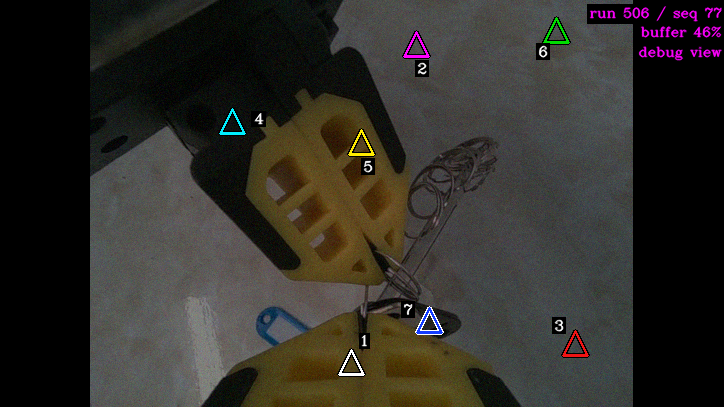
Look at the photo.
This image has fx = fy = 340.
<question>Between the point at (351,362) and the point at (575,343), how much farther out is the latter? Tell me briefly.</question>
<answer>Estimated 153 millimetres.</answer>
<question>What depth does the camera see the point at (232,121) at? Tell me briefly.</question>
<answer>Roughly 74 millimetres from the viewpoint.</answer>
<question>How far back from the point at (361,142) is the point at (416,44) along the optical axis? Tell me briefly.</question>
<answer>Just about 255 millimetres.</answer>
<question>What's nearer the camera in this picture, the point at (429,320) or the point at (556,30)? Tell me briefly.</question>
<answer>Looks like the point at (429,320).</answer>
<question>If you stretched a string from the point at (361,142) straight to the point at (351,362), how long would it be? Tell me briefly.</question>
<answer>Around 56 millimetres.</answer>
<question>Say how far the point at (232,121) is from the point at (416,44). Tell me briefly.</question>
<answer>Around 324 millimetres, point to point.</answer>
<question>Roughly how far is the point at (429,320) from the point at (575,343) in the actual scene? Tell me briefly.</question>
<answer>Roughly 165 millimetres in a straight line.</answer>
